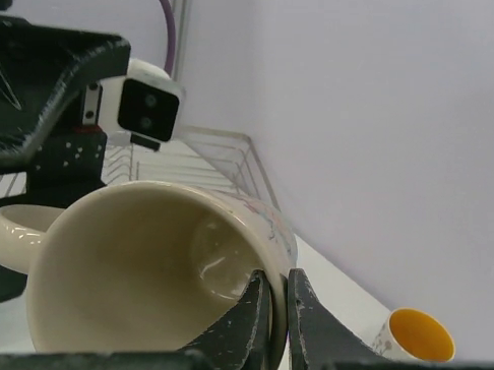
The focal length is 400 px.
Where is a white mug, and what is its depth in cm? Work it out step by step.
Position in the image: (412, 335)
Endpoints: (378, 333), (451, 335)
Size in the image = √((451 − 378)² + (335 − 333)²) = 73 px
Actual size ≈ 9.1 cm
Distance from the camera = focal length × actual size ÷ size in the image = 400 × 9.1 ÷ 73 = 49.9 cm
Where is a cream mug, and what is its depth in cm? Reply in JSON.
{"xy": [136, 267], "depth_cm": 17.9}
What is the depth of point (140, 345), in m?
0.167
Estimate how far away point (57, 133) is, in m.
0.246
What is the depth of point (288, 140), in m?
0.746
